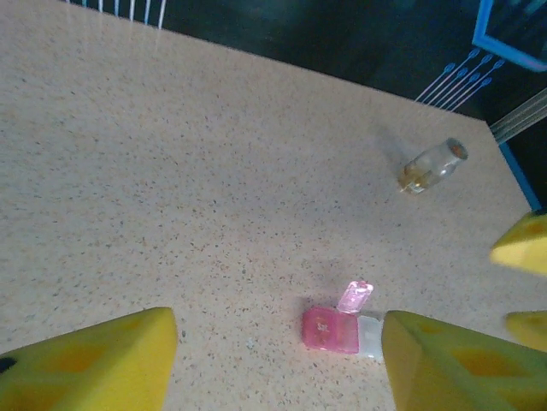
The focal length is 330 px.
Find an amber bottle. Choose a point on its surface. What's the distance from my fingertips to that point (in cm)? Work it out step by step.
Where the fingertips would meet: at (278, 327), depth ≈ 9.3 cm
Amber bottle: at (432, 167), depth ≈ 48.4 cm
Forward = object depth - fingertip depth = 48.4 - 9.3 = 39.1 cm
Right of the fingertips ≈ 23.0 cm
Down from the fingertips ≈ -8.9 cm
Total distance = sqrt(forward^2 + right^2 + down^2) = sqrt(39.1^2 + 23.0^2 + (-8.9)^2) = 46.2 cm
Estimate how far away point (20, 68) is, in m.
0.347
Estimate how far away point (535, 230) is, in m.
0.213
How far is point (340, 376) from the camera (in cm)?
34.1
